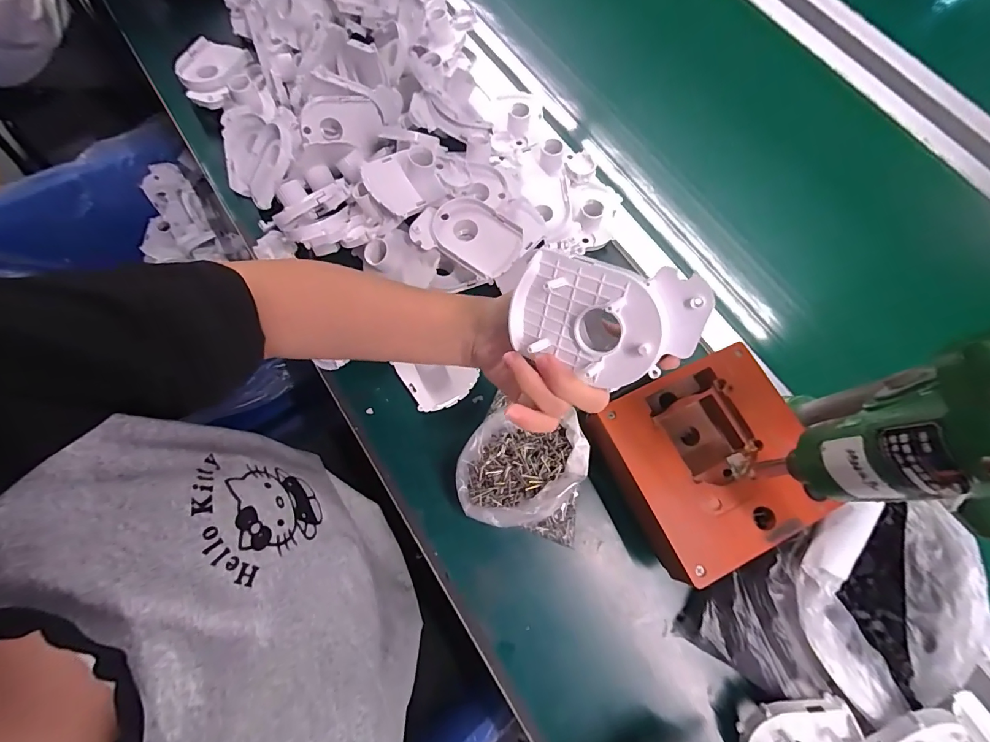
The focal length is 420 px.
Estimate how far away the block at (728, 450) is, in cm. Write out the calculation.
Endpoints: (664, 375), (764, 553)
Real size ≈ 17.6 cm
Size in pixels = √((764 - 664)² + (553 - 375)²) = 204 px
Distance = focal length × real size / size in pixels = 420 × 17.6 / 204 = 36.2 cm
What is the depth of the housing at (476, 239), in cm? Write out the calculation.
Endpoints: (437, 208), (514, 262)
Real size ≈ 9.3 cm
Size in pixels = √((514 - 437)² + (262 - 208)²) = 94 px
Distance = focal length × real size / size in pixels = 420 × 9.3 / 94 = 41.6 cm
